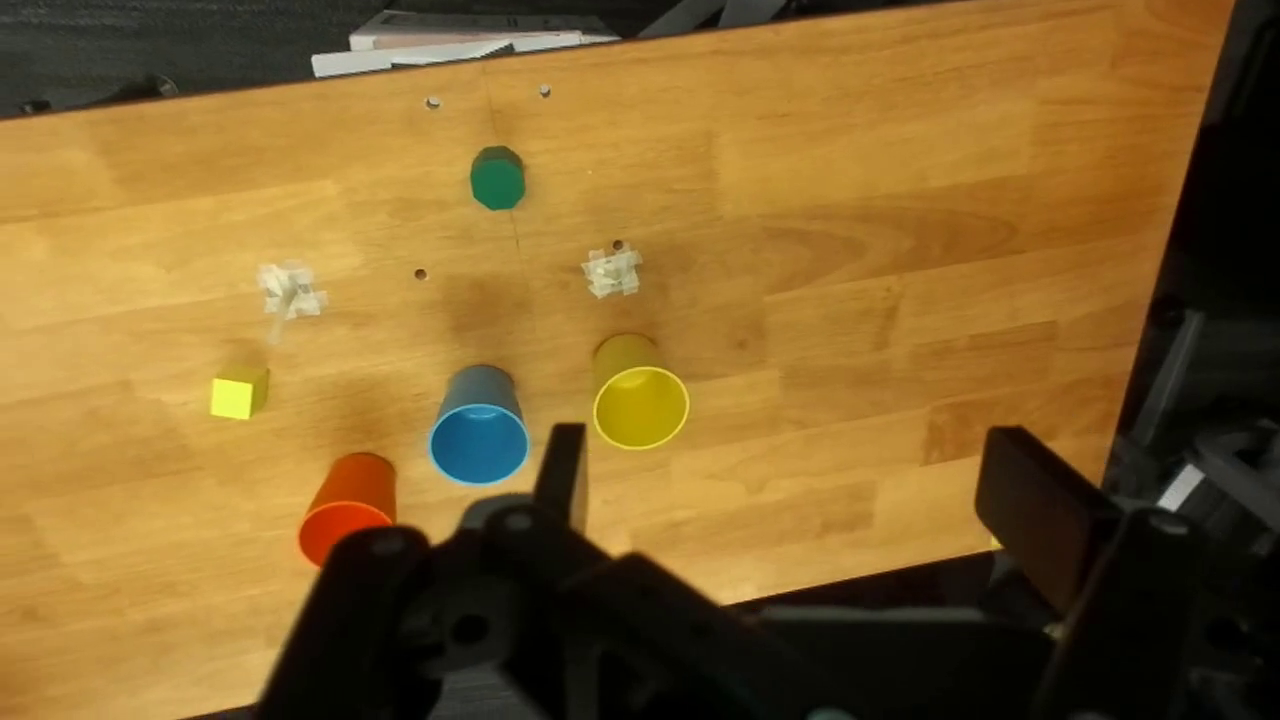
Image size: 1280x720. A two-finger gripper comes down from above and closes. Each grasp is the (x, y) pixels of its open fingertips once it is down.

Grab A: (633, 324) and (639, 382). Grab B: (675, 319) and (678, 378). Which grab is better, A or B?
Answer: A

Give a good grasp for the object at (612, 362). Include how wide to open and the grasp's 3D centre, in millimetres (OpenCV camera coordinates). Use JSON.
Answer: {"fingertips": [[576, 374], [674, 338]], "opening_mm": 84, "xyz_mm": [-14, -6, 590]}

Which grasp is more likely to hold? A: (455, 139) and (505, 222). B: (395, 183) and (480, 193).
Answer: A

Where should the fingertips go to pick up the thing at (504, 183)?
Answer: [[458, 172], [537, 175]]

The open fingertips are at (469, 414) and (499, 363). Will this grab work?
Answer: Yes

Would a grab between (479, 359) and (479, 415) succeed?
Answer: Yes

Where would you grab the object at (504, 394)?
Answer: [[426, 389], [531, 390]]

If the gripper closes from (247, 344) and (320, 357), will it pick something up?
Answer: No

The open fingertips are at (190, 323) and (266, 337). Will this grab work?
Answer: No

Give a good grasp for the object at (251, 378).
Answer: [[206, 379], [279, 389]]

